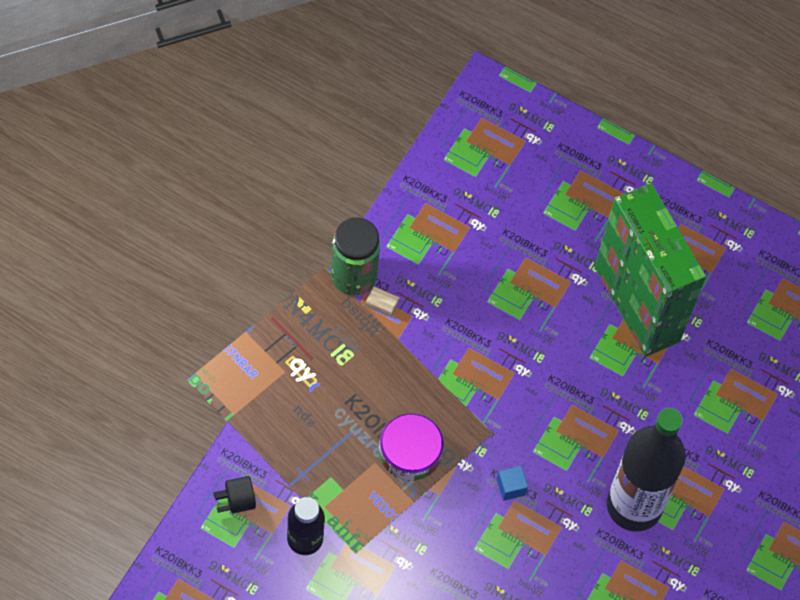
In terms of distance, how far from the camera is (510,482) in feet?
10.465

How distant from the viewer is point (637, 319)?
10.756ft

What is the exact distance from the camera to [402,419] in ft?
10.546

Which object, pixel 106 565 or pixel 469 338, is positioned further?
pixel 106 565

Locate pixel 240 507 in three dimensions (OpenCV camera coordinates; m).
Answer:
(-0.207, 0.270, 3.158)

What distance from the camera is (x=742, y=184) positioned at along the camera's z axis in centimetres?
419.7

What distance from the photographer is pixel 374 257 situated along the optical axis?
3236mm

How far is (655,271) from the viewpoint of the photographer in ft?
10.292

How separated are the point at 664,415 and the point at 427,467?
1.251 ft

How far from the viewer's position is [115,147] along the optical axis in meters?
4.162

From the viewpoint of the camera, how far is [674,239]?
315.2 cm

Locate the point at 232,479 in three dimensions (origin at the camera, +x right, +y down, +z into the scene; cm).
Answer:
(-21.8, 23.4, 316.6)

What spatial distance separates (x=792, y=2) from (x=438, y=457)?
1.526m

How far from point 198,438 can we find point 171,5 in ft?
2.299

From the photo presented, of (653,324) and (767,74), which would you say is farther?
(767,74)

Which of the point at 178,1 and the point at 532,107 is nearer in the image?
the point at 532,107

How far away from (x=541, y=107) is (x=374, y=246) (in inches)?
15.64
